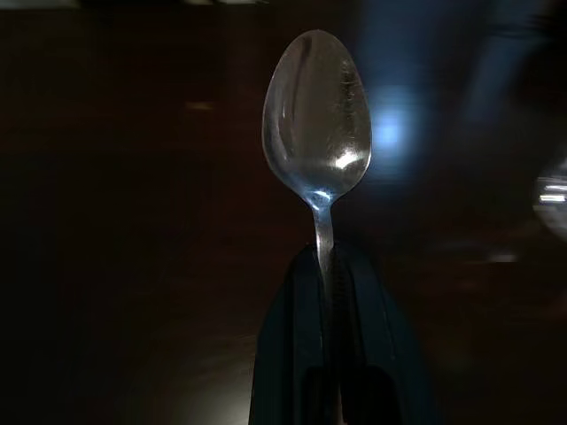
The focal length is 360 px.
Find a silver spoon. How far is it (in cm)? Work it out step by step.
Location: (316, 119)
Edges: (272, 170), (366, 170)
Apparent span = 366 − 272 = 94 px
Physical span ≈ 3.2 cm
Distance from the camera = focal length × physical span ÷ apparent span = 360 × 3.2 ÷ 94 = 12.3 cm
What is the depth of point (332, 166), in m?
0.119
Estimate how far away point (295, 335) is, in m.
0.071
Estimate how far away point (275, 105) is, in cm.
12.1
